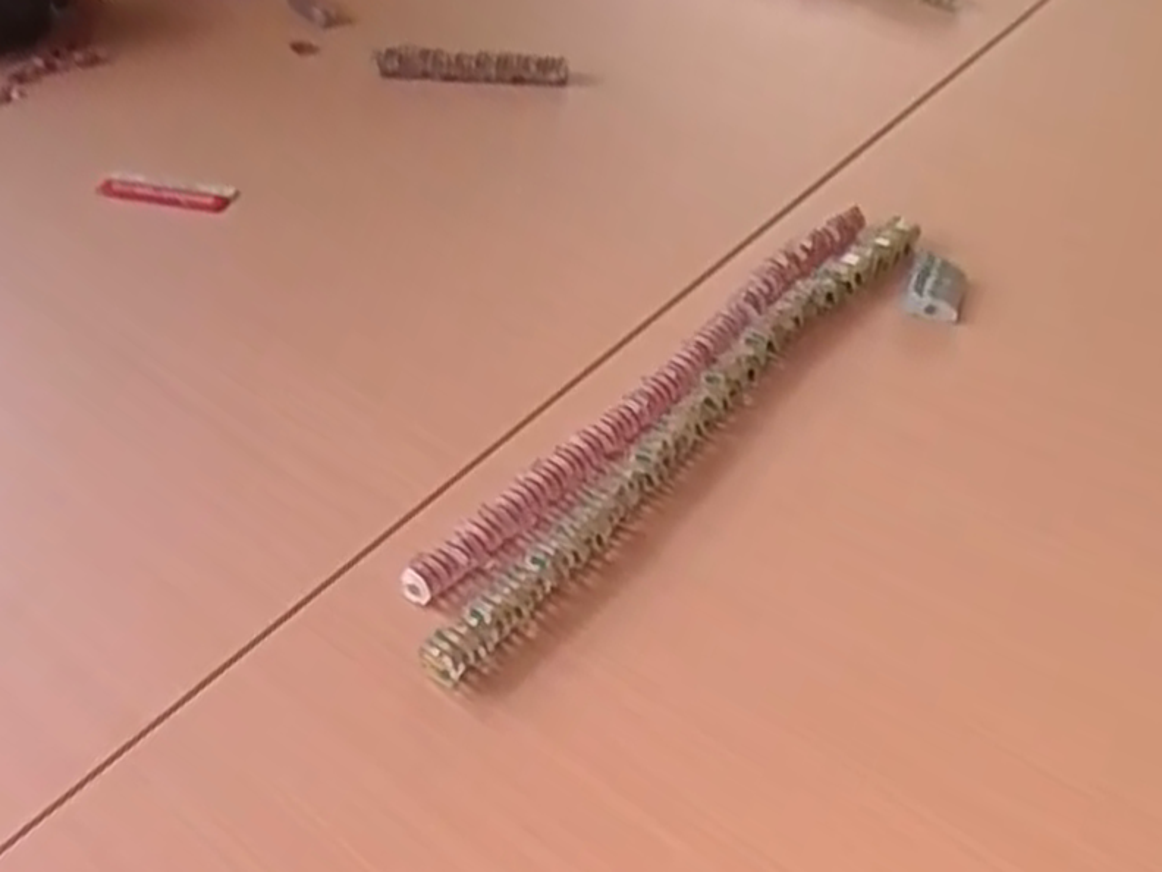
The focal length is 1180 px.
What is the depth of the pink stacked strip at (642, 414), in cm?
44.6
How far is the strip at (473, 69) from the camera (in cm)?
65.0
